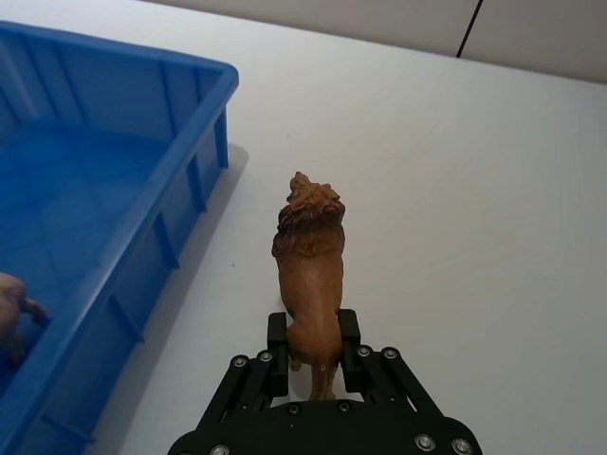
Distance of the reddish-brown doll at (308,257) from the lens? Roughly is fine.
0.17 metres.
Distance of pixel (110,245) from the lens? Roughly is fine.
0.15 metres.
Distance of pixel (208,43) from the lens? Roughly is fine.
0.41 metres.
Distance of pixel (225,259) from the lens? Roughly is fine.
0.24 metres.
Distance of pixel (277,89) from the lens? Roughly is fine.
0.37 metres.
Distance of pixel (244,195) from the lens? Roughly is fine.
0.27 metres.
